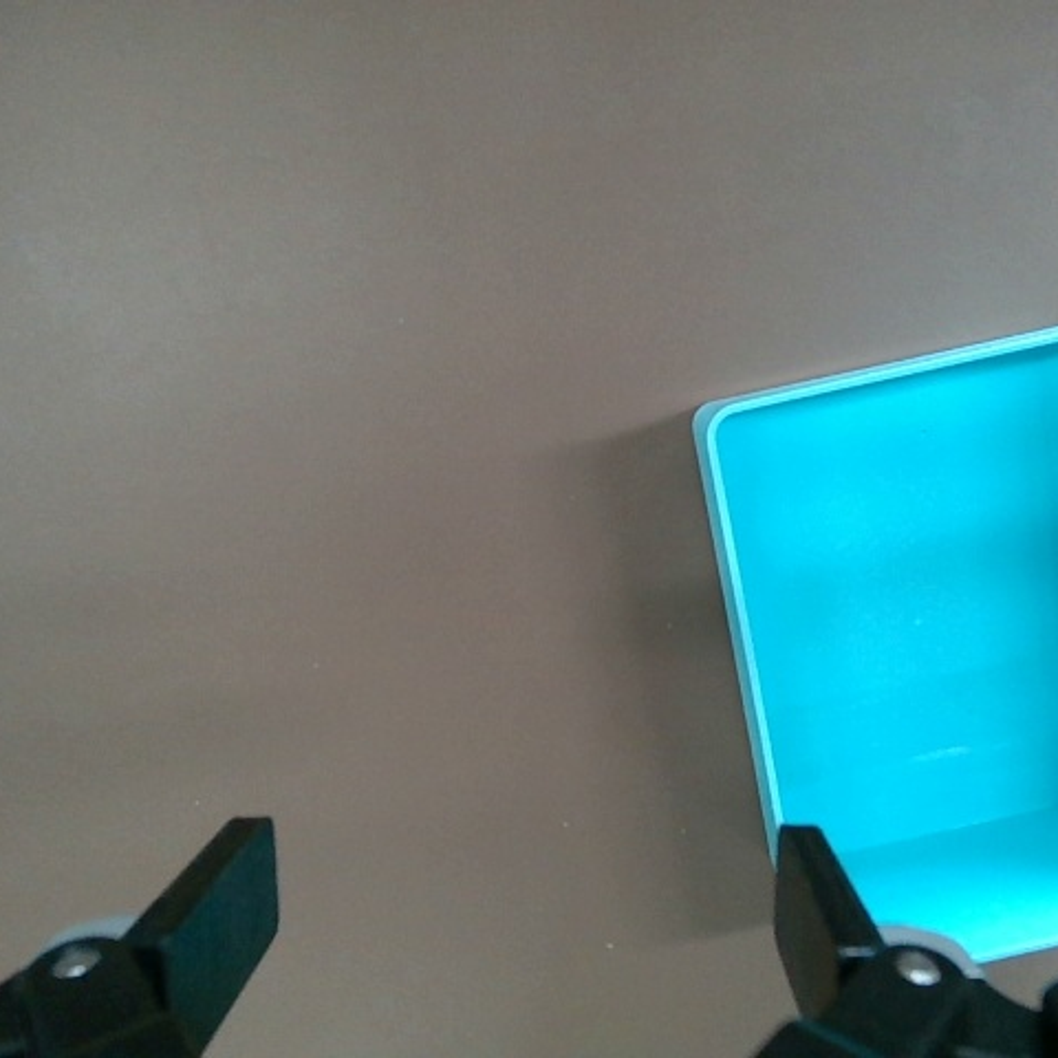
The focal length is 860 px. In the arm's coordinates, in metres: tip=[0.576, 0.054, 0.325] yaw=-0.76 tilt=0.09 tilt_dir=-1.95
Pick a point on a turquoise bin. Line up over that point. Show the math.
Turquoise bin: at (977, 541)
Where the gripper would land: (544, 521)
Error right in the picture ≈ 0.256 m
Error up in the picture ≈ -0.016 m
Picture right, in the arm's axes = (cos(yaw), sin(yaw)) = (cos(-0.76), sin(-0.76)) = (0.725, -0.689)
Picture up, in the arm's axes = (-sin(yaw), cos(yaw)) = (0.689, 0.725)
Move = error right × picture right + error up × picture up = 0.256 × (0.725, -0.689) + (-0.016) × (0.689, 0.725) = (0.175, -0.188) m
Target = tip + move = (0.576, 0.054) + (0.175, -0.188) = (0.751, -0.134) m
Distance to move = √(0.175² + (-0.188)²) = 0.257 m
Lined up before the move (within 0.02 m)? 0.257 ≥ 0.02, so no
